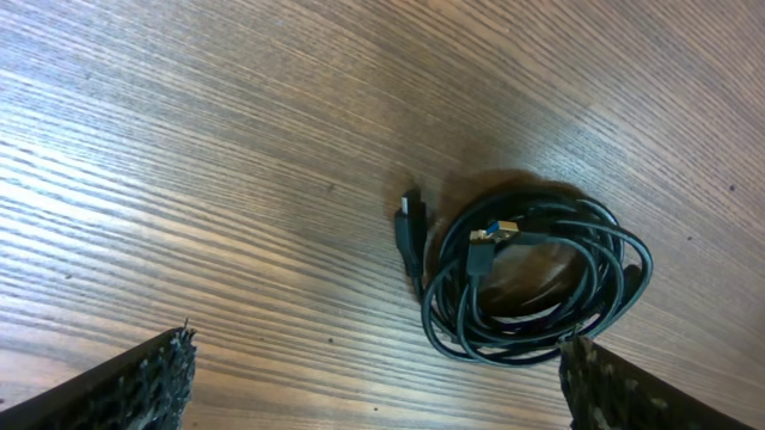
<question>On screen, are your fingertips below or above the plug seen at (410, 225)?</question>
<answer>Below</answer>
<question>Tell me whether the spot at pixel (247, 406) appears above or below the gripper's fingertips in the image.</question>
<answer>Below</answer>
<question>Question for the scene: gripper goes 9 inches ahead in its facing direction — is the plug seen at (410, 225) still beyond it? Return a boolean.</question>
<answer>False</answer>
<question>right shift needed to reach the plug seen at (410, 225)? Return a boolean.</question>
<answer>True</answer>
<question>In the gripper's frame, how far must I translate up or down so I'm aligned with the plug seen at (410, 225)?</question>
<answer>0.8 inches down</answer>
